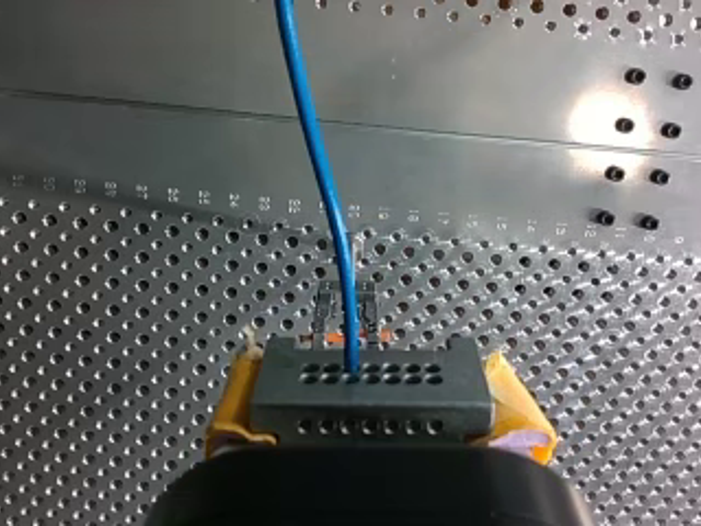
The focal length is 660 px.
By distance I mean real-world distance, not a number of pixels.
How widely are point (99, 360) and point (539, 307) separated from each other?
0.313m

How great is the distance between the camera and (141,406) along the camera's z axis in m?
0.481

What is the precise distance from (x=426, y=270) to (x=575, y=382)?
140mm

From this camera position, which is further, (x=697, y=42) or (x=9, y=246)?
(x=9, y=246)

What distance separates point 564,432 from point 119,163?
369 mm

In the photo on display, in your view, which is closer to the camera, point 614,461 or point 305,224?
point 305,224

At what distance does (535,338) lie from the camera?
466mm

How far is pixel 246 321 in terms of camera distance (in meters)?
0.463

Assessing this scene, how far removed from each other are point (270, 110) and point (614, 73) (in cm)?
21.7

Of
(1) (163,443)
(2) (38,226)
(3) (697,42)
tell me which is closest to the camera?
(3) (697,42)

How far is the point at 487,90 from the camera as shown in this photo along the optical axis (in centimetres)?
41.8

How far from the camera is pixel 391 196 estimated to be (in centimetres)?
43.7

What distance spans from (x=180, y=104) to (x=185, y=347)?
0.547ft

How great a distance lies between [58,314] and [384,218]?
23.6 centimetres

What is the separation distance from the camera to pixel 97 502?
1.657 feet

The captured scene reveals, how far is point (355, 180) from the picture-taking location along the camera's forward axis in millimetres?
435

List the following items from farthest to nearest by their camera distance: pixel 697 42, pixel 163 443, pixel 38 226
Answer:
pixel 163 443
pixel 38 226
pixel 697 42

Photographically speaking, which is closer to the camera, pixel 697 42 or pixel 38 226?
pixel 697 42

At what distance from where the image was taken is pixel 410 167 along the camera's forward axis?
1.418ft

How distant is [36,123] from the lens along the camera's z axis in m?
0.426

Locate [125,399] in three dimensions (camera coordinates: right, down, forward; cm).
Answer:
(-16.4, 10.0, 48.3)

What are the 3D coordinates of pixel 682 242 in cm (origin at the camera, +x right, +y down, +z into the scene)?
(22.5, -1.4, 44.5)

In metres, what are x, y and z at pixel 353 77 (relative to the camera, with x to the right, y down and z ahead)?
(0.002, -0.116, 0.417)
